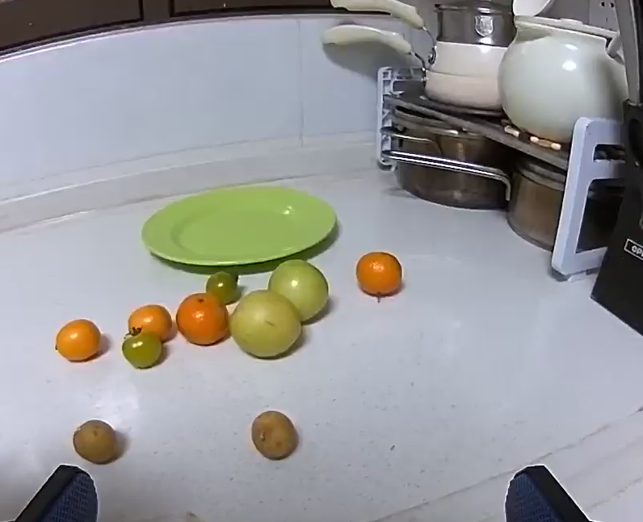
distance from camera to point (637, 166) (cm)? Just the number. Answer: 36.7
distance from camera to point (288, 507) (cm)? Just the number. Answer: 24.7
distance from camera to point (509, 311) (cm)? Just the number. Answer: 42.6
distance from camera to point (182, 444) (cm)? Just the number. Answer: 28.8
